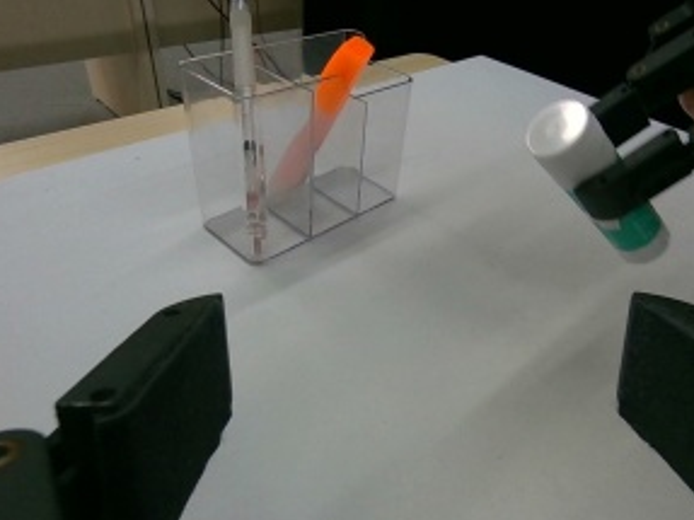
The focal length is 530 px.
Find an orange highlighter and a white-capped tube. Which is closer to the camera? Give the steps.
Orange highlighter: at (351, 59), depth ≈ 28.1 cm
White-capped tube: at (571, 146), depth ≈ 19.4 cm
Depths: 19.4 < 28.1
Closer: white-capped tube
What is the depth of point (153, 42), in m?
1.529
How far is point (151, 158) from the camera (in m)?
0.392
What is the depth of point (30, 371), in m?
0.235
